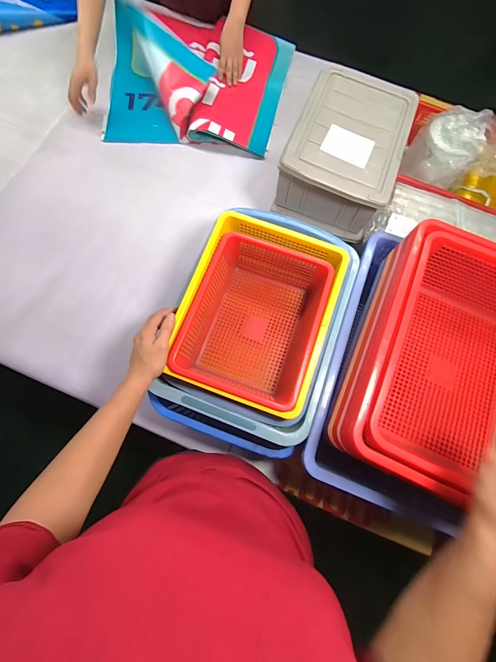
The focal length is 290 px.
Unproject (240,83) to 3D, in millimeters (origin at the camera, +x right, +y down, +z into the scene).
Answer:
(-24, -795, 898)

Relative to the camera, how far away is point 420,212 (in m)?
0.606

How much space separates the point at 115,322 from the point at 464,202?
83.2cm

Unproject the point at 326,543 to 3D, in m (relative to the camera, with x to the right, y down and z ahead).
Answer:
(0.175, 0.469, 0.658)

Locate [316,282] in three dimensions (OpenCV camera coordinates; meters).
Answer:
(0.126, -0.090, 0.525)

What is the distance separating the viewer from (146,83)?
2.979 feet

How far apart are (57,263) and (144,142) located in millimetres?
442

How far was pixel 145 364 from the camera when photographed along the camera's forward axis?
17.04 inches

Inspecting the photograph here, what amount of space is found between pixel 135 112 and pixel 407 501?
46.52 inches

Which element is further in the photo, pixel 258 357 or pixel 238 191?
pixel 238 191

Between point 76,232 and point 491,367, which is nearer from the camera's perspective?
point 491,367

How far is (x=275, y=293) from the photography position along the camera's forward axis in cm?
58.4

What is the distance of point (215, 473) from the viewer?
417mm

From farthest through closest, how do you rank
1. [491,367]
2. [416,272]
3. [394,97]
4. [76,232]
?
1. [76,232]
2. [394,97]
3. [491,367]
4. [416,272]

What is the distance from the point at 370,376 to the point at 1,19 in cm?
154.7

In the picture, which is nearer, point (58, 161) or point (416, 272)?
point (416, 272)

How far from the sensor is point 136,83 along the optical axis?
901mm

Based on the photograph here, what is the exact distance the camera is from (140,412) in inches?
22.26

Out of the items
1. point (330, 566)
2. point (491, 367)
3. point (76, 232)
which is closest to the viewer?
point (491, 367)

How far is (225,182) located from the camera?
2.610 feet

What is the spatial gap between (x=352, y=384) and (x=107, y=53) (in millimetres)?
1228

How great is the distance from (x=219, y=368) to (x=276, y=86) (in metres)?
0.947

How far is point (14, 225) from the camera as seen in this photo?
73.3cm
